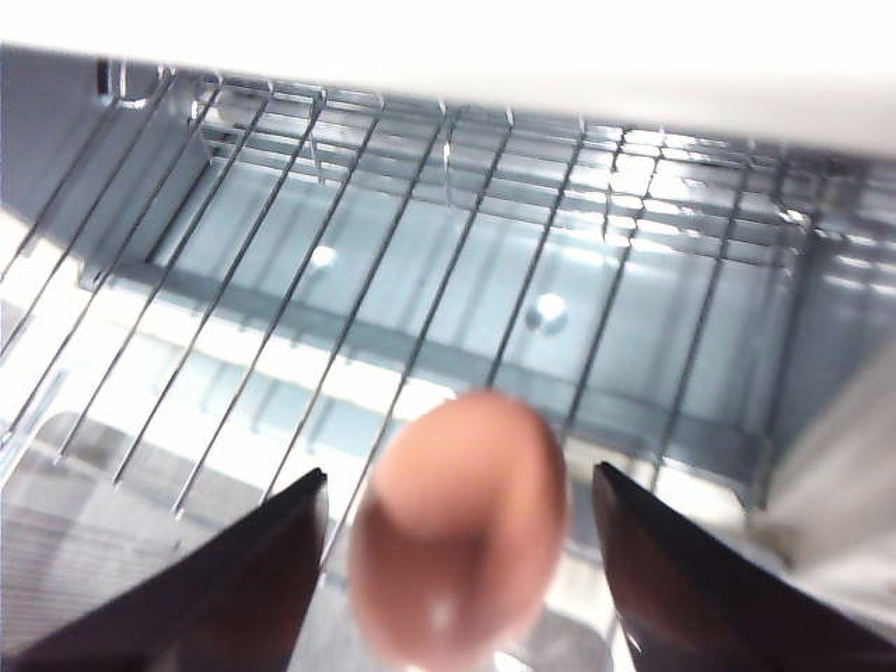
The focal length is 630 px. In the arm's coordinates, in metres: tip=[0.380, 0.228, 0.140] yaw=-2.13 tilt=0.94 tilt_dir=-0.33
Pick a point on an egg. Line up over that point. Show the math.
Egg: pixel (462, 524)
Going straight down, the gripper lands at: (464, 485)
Error right in the image ≈ 0.002 m
Error up in the image ≈ -0.009 m
Image right, in the arm's axes = (cos(yaw), sin(yaw)) = (cos(-2.13), sin(-2.13)) = (-0.531, -0.848)
Image up, in the arm's axes = (-sin(yaw), cos(yaw)) = (0.848, -0.531)
Move = error right × image right + error up × image up = 0.002 × (-0.531, -0.848) + (-0.009) × (0.848, -0.531) = (-0.009, 0.003) m
Goal = tip + move = (0.380, 0.228) + (-0.009, 0.003) = (0.371, 0.231) m
Length of the move = √((-0.009)² + 0.003²) = 0.009 m
Already lined up (within 0.02 m)? 0.009 < 0.02, so yes
